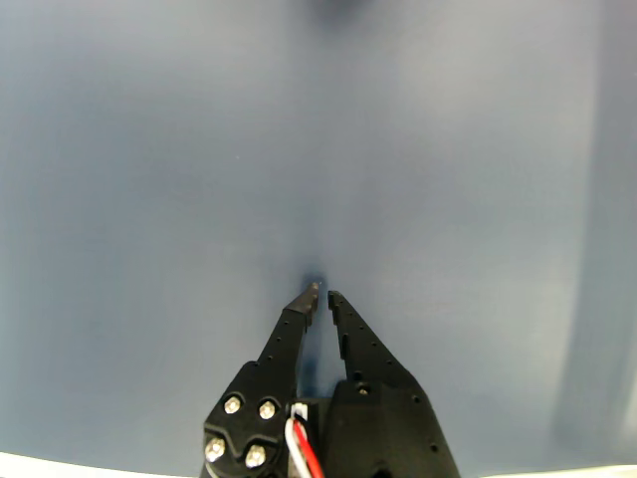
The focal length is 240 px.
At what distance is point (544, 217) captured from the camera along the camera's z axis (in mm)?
156

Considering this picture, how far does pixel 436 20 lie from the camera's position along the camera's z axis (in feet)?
0.500

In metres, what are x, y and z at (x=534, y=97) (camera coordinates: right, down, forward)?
(0.142, -0.090, 0.153)

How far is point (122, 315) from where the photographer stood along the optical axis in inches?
6.39

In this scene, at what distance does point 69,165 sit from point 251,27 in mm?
149

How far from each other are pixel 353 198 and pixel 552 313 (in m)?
0.151

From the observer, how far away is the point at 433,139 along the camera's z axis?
15.6 centimetres

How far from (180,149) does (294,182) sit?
76 mm

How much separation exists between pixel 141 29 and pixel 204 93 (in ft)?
0.195

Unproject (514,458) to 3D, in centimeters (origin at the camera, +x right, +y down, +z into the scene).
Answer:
(13.9, 15.1, 16.4)

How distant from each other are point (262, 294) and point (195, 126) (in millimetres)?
116

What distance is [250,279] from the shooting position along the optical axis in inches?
6.30

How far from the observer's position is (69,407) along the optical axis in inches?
6.51

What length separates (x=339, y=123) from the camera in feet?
0.511

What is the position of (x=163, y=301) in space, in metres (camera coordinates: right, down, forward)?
(-0.097, 0.041, 0.161)

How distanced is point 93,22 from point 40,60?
0.147 ft

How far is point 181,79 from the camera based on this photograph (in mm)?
156

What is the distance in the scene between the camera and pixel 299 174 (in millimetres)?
157
